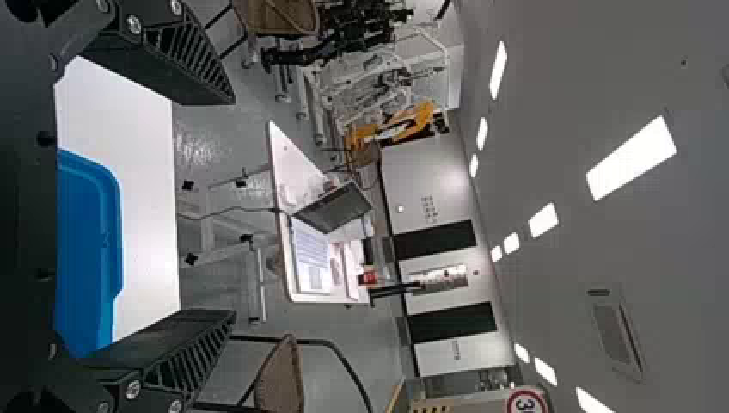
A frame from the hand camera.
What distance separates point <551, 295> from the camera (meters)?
5.445 m
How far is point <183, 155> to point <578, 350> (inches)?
198.5 in
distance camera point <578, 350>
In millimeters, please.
4726 mm
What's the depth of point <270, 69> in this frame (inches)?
137.8 in
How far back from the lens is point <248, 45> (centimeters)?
297.6 cm
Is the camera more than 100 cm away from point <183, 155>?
yes
